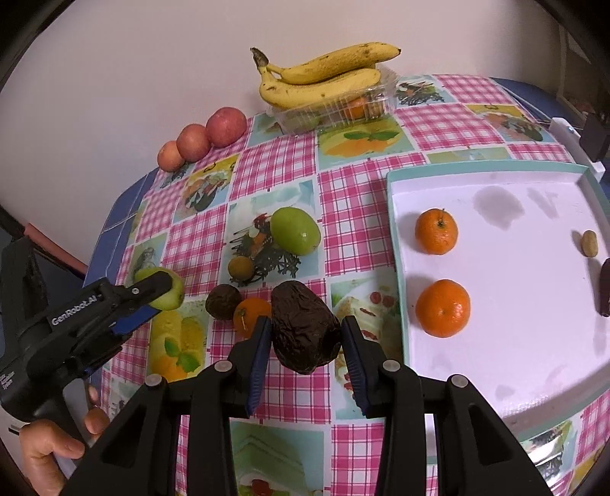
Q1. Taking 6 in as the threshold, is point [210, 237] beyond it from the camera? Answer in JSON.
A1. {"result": true}

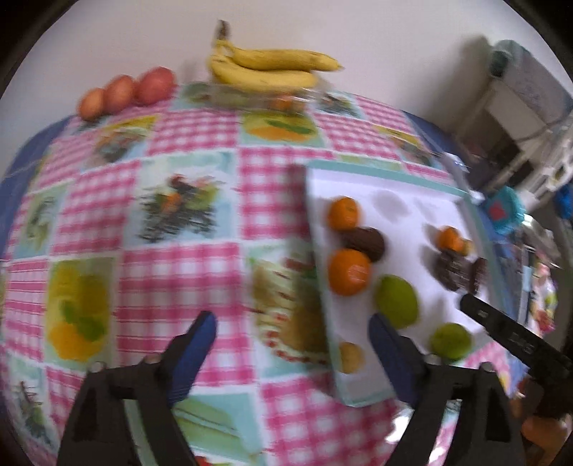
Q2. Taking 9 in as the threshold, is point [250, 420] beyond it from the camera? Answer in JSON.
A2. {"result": false}

